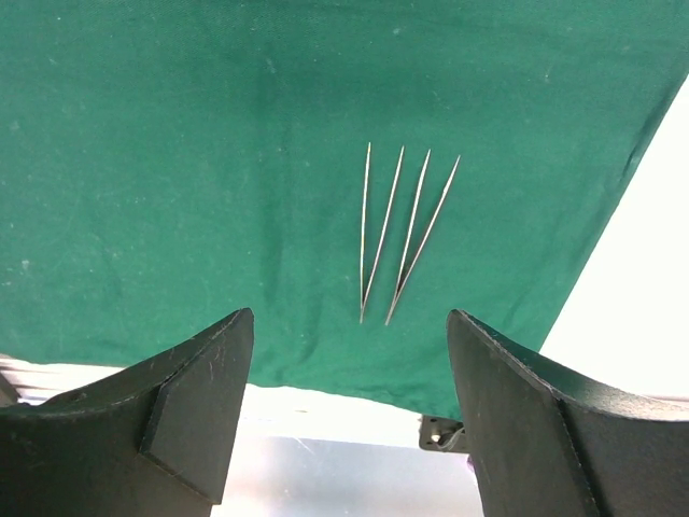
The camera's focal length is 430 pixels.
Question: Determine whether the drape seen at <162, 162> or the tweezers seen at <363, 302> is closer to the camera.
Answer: The drape.

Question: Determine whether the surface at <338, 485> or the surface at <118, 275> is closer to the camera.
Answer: The surface at <118, 275>.

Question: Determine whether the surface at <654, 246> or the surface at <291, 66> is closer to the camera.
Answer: The surface at <291, 66>.

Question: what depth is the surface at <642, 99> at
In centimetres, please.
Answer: Depth: 19.2 cm.

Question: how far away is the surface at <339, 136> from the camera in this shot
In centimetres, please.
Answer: Its depth is about 21.8 cm.

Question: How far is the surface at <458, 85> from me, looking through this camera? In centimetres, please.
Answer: 19.7 cm or so.

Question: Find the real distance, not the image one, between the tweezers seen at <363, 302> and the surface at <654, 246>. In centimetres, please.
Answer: Around 17.9 cm.

